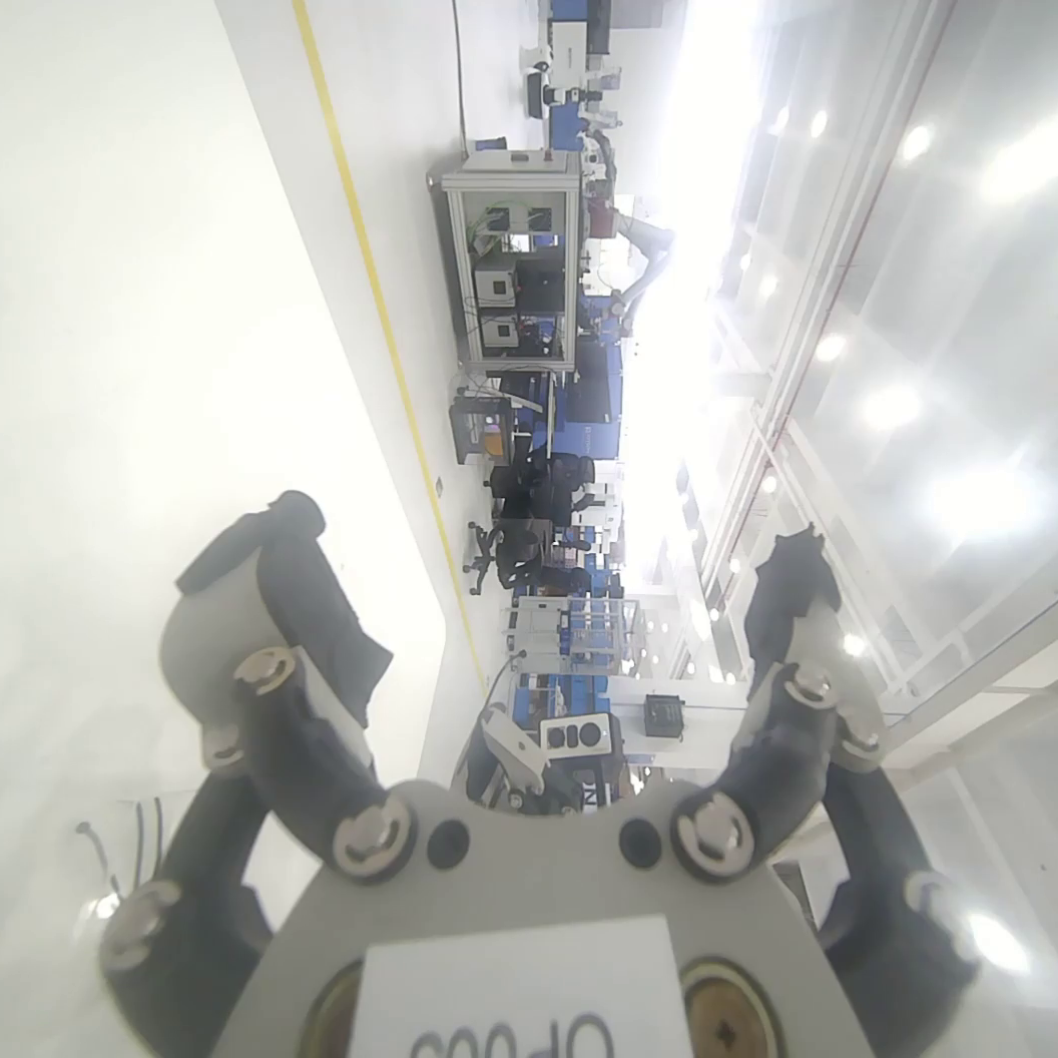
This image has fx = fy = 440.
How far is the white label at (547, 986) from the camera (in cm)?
5.1
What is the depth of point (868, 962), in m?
0.07
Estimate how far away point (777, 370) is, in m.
5.74
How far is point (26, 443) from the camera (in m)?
0.21
